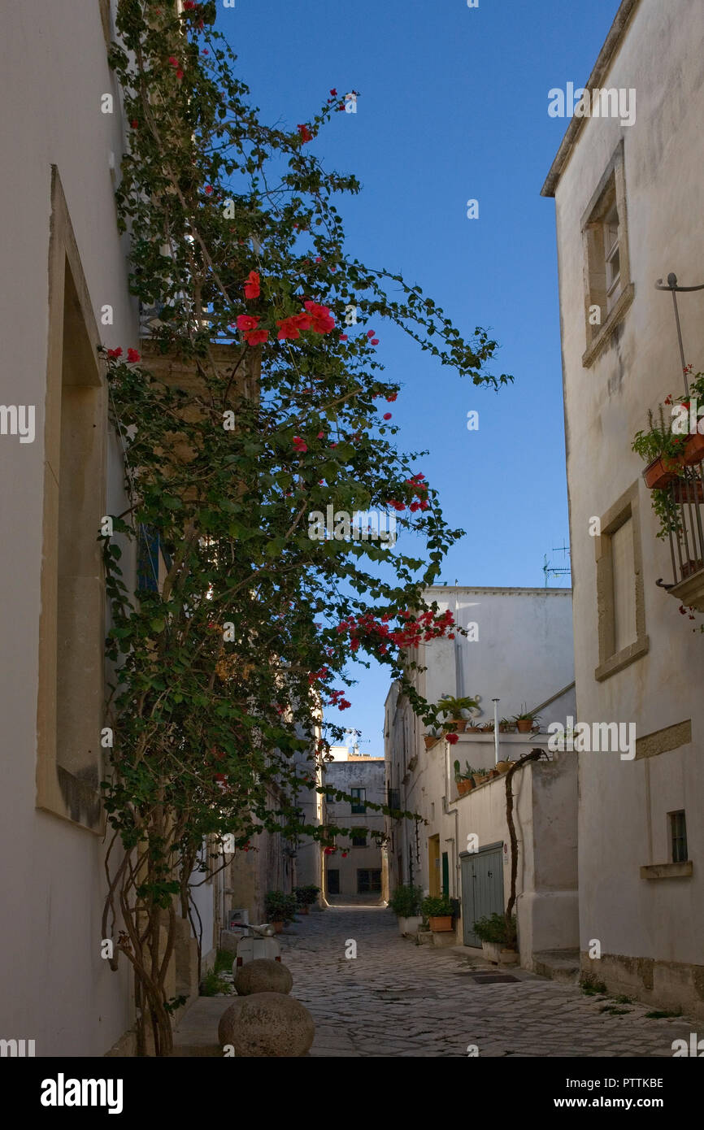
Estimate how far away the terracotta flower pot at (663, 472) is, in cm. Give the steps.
Edges: (643, 474), (678, 474)
Physical span ≈ 25.9 cm
Span in pixels = 678 − 643 = 35 px
Focal length ≈ 1150 px
Distance from the camera = focal length × physical span / span in pixels = 1150 × 25.9 / 35 = 851.0 cm
